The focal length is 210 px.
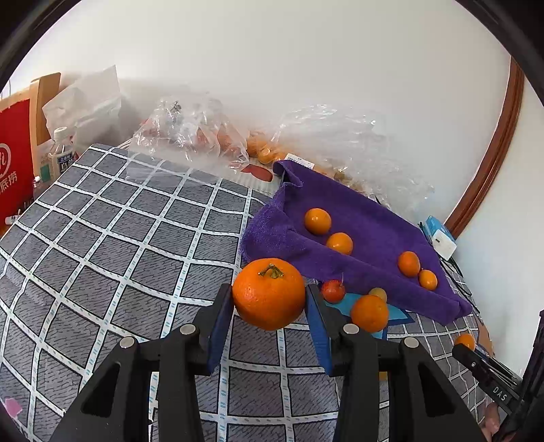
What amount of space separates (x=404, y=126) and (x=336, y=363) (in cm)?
57.4

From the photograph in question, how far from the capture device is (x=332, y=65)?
1.091 feet

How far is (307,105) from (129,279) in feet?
1.528

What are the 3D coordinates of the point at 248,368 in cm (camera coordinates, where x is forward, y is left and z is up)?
(11.7, 1.3, -8.6)

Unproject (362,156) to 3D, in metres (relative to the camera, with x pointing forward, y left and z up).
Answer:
(0.425, -0.217, 0.184)

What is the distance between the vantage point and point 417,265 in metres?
0.259

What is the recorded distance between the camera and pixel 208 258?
171mm

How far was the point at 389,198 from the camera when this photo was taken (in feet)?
1.462

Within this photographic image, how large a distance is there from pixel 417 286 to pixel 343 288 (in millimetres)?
115

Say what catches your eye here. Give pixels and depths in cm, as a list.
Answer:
- checked cloth (112, 218): 16.0 cm

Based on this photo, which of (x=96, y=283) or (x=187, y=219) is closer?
(x=96, y=283)

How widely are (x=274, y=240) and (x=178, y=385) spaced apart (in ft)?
0.469

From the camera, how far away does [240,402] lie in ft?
0.316

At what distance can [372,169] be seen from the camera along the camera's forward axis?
0.423 m

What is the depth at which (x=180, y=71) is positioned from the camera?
1.112 ft

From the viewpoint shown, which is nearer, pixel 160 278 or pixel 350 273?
pixel 160 278

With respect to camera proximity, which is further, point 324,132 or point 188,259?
point 324,132

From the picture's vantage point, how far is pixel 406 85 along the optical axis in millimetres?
331
